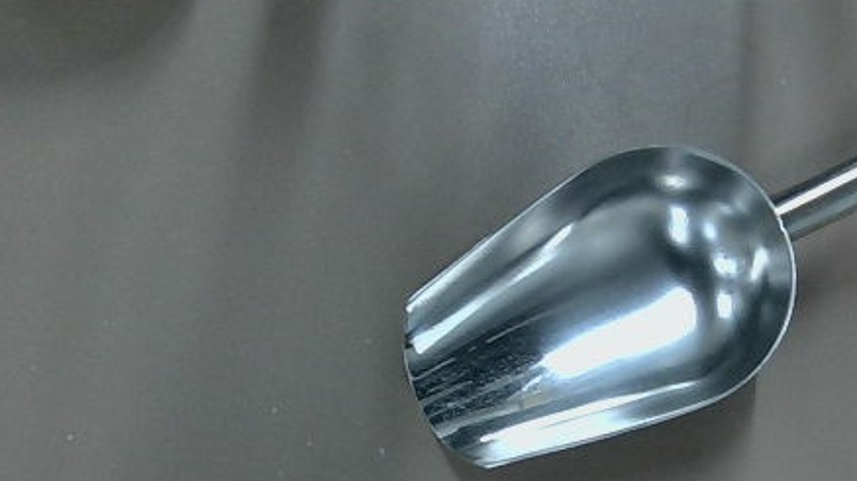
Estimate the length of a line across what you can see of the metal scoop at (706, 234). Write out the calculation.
Actual size ≈ 8.8 cm
Opposite edges: (677, 148), (754, 377)
Size in pixels = √((754 - 677)² + (377 - 148)²) = 242 px
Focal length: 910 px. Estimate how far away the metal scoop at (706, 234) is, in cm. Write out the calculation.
Depth = focal length × actual size / size in pixels = 910 × 8.8 / 242 = 33.1 cm
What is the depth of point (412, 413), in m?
0.35
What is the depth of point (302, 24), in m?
0.37
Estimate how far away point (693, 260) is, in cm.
34.6
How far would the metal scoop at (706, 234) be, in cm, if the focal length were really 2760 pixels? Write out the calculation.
Depth = focal length × actual size / size in pixels = 2760 × 8.8 / 242 = 100.4 cm
